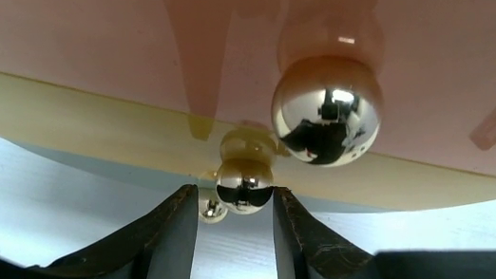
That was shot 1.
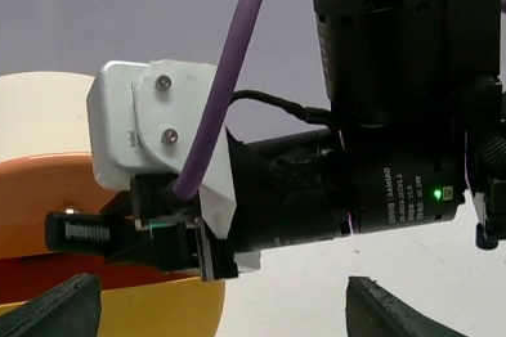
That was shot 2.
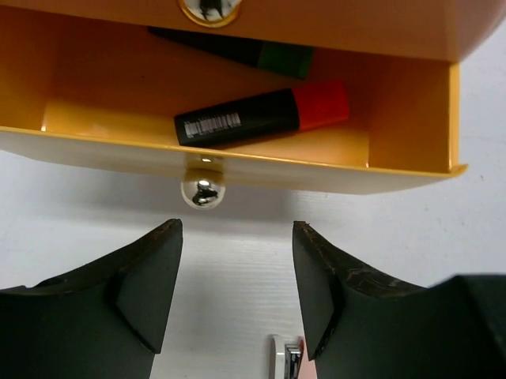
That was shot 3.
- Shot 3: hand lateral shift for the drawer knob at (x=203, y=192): left: 0.6 inches
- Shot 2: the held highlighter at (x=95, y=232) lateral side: left
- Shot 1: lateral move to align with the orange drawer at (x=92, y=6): left: 1.0 inches
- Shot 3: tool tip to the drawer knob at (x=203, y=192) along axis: 0.5 inches
